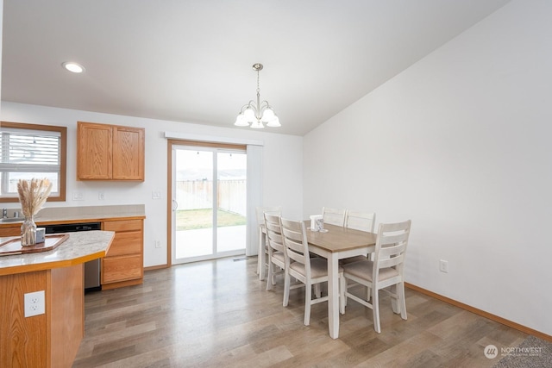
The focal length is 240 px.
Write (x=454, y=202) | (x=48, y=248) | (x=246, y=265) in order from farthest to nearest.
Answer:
1. (x=246, y=265)
2. (x=454, y=202)
3. (x=48, y=248)

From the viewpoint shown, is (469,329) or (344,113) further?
(344,113)

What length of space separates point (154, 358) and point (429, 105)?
3703 mm

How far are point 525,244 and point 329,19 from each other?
2.71 metres

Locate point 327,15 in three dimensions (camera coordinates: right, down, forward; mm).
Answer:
(465, -1533, 2184)

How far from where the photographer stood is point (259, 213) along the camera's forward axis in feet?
12.0

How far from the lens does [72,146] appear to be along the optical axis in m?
3.20

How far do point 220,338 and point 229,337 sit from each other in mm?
79

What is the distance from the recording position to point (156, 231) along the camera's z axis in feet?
12.1

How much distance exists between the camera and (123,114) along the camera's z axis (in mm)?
3436

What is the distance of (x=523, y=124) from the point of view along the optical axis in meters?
2.18

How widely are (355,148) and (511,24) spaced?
2.05 meters

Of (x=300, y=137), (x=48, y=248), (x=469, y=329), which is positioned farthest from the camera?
(x=300, y=137)

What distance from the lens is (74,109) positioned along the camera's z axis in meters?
3.21

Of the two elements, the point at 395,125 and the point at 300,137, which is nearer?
the point at 395,125

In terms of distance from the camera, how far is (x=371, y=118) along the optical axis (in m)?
3.56

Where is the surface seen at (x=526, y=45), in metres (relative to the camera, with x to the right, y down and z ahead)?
(2.25, -1.25, 2.16)

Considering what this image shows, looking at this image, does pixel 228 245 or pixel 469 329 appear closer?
pixel 469 329

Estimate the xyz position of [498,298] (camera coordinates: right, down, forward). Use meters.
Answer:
(2.14, 1.10, 2.32)

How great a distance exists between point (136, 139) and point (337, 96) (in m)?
2.93

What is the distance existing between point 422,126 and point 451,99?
392mm

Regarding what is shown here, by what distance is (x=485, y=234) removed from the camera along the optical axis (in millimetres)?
2408

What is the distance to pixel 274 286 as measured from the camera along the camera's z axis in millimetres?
3070
